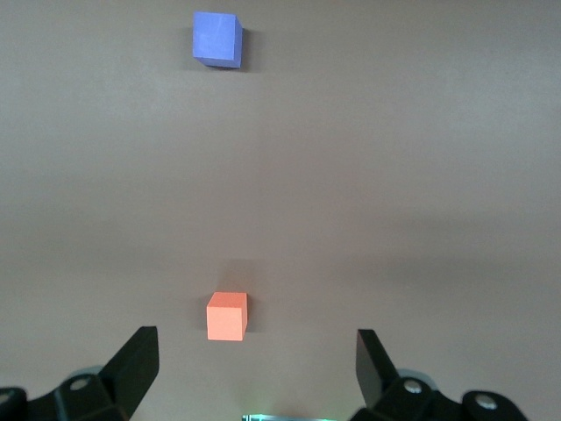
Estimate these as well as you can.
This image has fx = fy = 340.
Robot, how far up or down in your own frame do you need to shift to line up with the purple block at [216, 39], in mm?
up 266
Is the gripper to the left of the purple block at [216, 39] in the image?
No
Ignoring left-right and up-down, how far ahead of the fingers along the tool axis is the orange block at [226, 317], in mm?
398
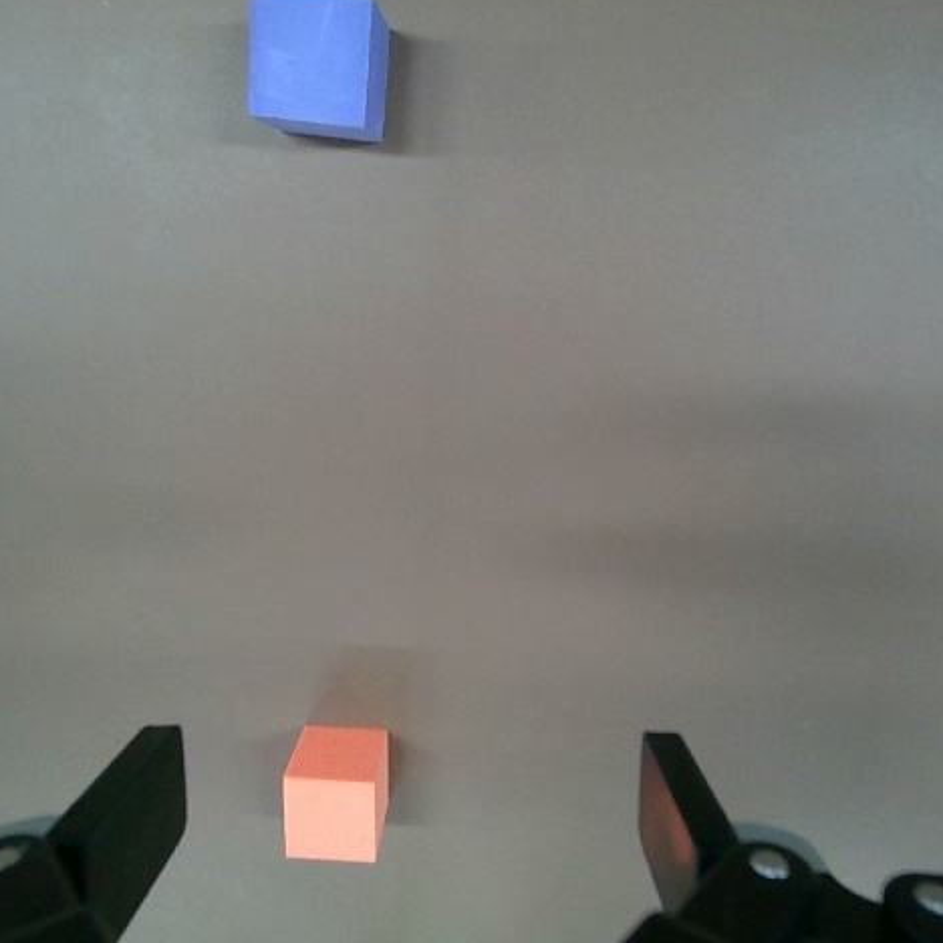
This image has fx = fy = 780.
Robot, how far up or down in your own frame do you need to shift to line up with the orange block at [335, 792], in mm?
down 192
Is the gripper to the left of the orange block at [335, 792] in the image?
No
Ignoring left-right and up-down, how far ahead of the fingers along the tool axis is the orange block at [335, 792], in mm?
320
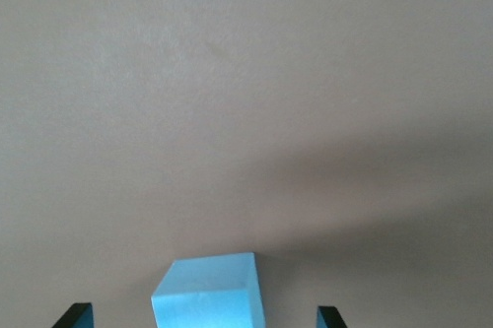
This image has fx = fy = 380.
Robot, how far up or down in your own frame do you need to shift to line up with the sky-blue block, in mm?
down 28
Ignoring left-right and up-down, how far ahead of the fingers along the tool axis is the sky-blue block, in mm?
51
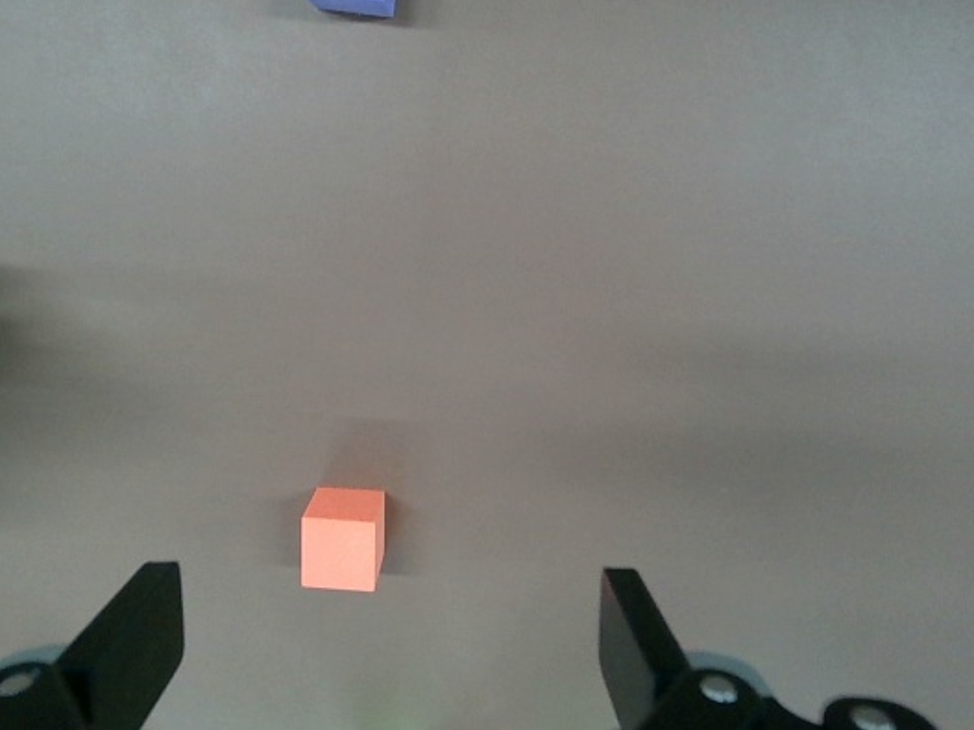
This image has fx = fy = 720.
Ignoring left-right and up-down, how far ahead of the fingers along the tool axis is the orange block, in mm?
397
